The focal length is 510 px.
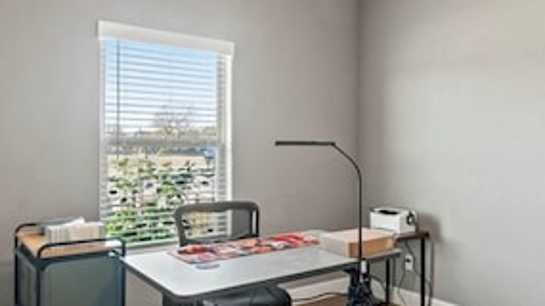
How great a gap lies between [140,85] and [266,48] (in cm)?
104

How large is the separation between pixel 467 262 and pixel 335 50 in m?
2.09

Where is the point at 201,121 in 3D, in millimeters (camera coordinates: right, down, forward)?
(-467, -231, 3822)

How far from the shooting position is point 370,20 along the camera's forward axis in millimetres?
4407

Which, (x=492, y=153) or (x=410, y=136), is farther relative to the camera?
(x=410, y=136)

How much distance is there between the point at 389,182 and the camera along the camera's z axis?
422 cm

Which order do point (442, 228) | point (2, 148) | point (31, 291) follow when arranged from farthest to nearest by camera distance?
1. point (442, 228)
2. point (2, 148)
3. point (31, 291)

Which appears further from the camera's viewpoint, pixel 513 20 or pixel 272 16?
pixel 272 16

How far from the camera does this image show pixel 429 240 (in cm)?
385

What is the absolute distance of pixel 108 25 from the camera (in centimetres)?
340

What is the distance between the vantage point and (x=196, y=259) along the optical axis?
102 inches

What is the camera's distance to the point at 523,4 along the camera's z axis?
123 inches

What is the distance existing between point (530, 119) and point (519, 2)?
0.78 meters

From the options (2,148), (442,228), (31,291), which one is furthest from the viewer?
(442,228)

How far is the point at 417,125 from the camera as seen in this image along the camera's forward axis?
156 inches

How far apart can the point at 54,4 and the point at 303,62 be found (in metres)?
1.82

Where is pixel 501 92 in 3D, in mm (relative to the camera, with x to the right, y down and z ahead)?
(1584, -413, 3286)

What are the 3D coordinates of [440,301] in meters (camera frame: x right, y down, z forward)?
(1.30, 1.13, 3.75)

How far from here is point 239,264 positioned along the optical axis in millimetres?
2476

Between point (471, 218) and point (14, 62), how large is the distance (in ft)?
10.00

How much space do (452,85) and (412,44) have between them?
0.55 m

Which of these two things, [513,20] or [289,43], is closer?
[513,20]

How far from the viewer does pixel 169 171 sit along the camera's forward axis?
3.69m
